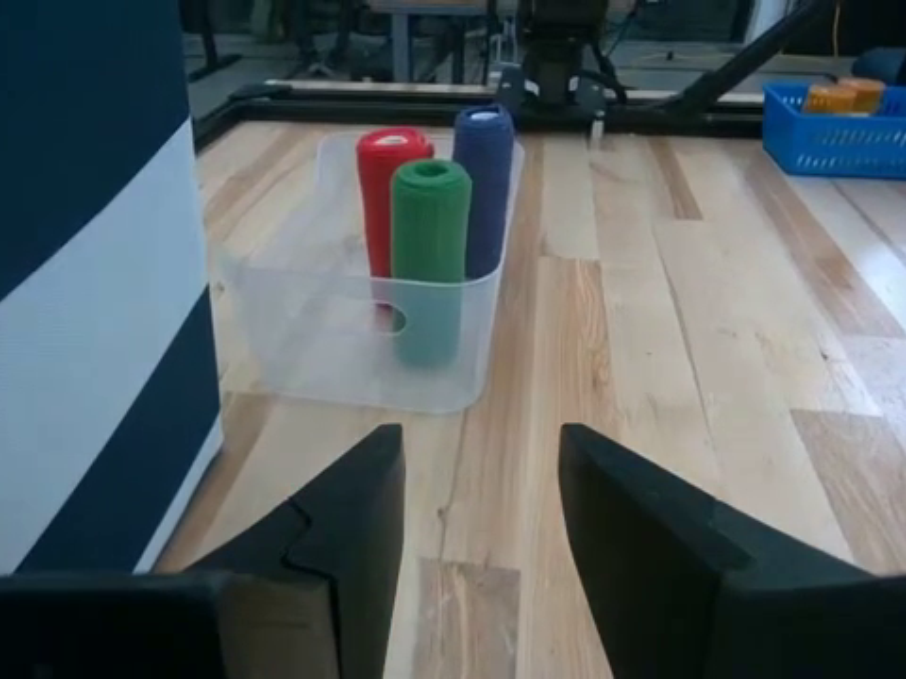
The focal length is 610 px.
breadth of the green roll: 3.7 cm
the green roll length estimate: 10.1 cm
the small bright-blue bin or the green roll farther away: the small bright-blue bin
